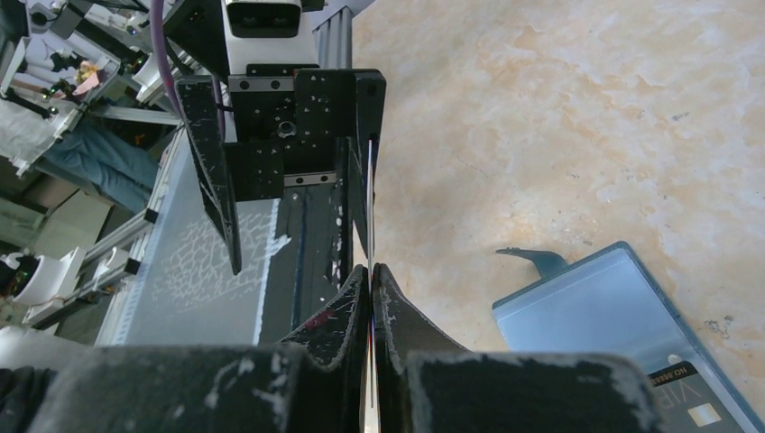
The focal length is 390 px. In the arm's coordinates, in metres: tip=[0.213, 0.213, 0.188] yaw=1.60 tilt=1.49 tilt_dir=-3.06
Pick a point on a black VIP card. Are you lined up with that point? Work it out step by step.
Black VIP card: at (694, 412)
Going straight down, the gripper lands at: (517, 369)
Offset right in the picture ≈ 0.090 m
Offset up in the picture ≈ -0.038 m
Picture right, in the arm's axes = (cos(yaw), sin(yaw)) = (cos(1.60), sin(1.60)) = (-0.029, 1.000)
Picture up, in the arm's axes = (-sin(yaw), cos(yaw)) = (-1.000, -0.029)
Move = offset right * picture right + offset up * picture up = 0.090 * (-0.029, 1.000) + (-0.038) * (-1.000, -0.029) = (0.035, 0.091) m
New position = tip + move = (0.213, 0.213) + (0.035, 0.091) = (0.248, 0.304) m
Length of the move = sqrt(0.035^2 + 0.091^2) = 0.097 m
Lined up (within 0.02 m)? 0.097 >= 0.02, so no
